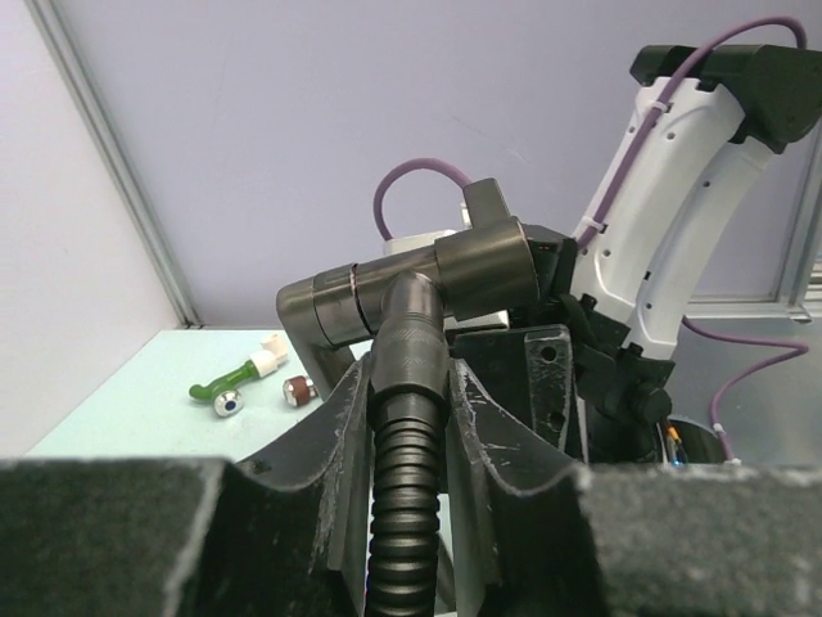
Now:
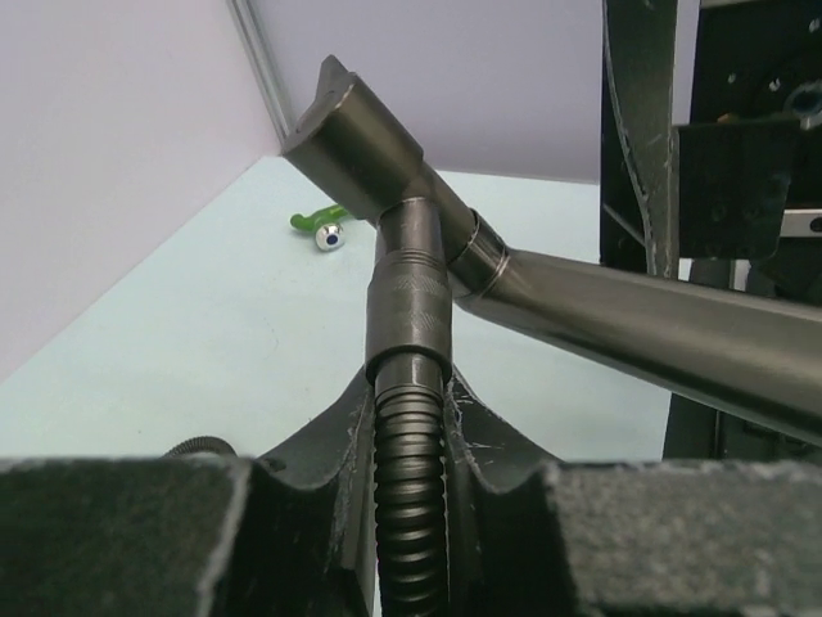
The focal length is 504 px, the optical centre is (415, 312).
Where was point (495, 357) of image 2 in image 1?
hidden
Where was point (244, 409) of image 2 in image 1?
hidden
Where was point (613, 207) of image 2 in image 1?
moved
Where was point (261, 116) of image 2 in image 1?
[157, 294]
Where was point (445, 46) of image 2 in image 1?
[320, 228]
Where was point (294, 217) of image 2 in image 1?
[193, 388]
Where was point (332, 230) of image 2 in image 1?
[229, 397]
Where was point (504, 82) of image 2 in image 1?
[373, 253]
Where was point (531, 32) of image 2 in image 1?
[388, 215]
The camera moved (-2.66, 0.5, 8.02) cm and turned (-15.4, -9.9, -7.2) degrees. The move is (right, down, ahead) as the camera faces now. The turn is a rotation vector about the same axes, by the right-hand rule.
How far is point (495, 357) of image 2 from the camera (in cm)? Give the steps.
Same point in image 1: hidden, so can't triangulate
Depth: about 49.1 cm
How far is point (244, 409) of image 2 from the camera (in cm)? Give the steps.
Same point in image 1: hidden, so can't triangulate
Depth: about 50.0 cm
